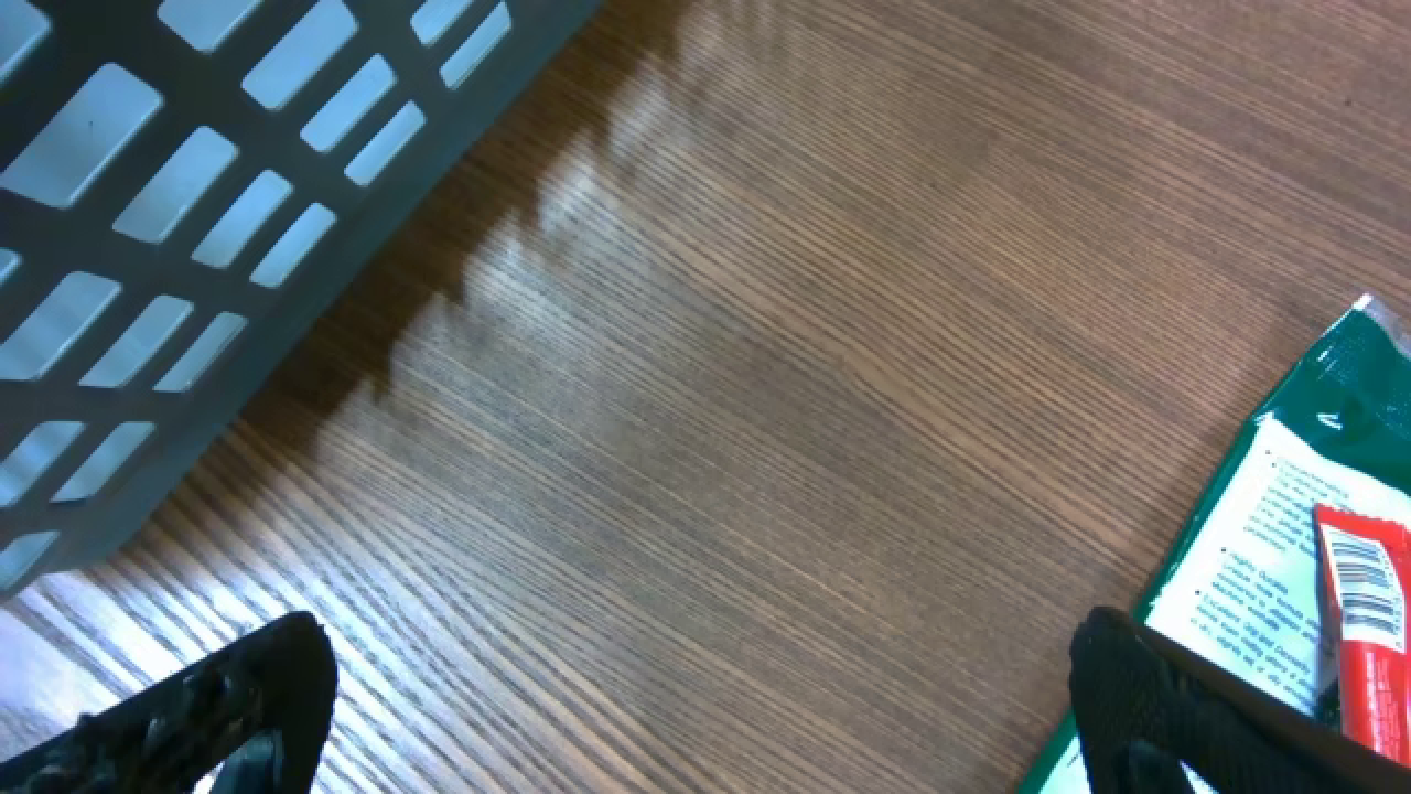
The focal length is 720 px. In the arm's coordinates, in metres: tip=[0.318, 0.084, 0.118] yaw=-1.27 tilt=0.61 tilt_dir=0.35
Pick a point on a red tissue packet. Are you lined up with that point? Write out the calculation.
Red tissue packet: at (1363, 541)
Spot straight below the gripper: (720, 572)
Error right in the image ≈ 0.183 m
Error up in the image ≈ 0.011 m
Image right, in the arm's axes = (cos(yaw), sin(yaw)) = (cos(-1.27), sin(-1.27)) = (0.296, -0.955)
Image up, in the arm's axes = (-sin(yaw), cos(yaw)) = (0.955, 0.296)
Move = error right × image right + error up × image up = 0.183 × (0.296, -0.955) + 0.011 × (0.955, 0.296) = (0.065, -0.172) m
Goal = tip + move = (0.318, 0.084) + (0.065, -0.172) = (0.383, -0.088) m
Length of the move = √(0.065² + (-0.172)²) = 0.184 m
Lined up (within 0.02 m)? 0.184 ≥ 0.02, so no
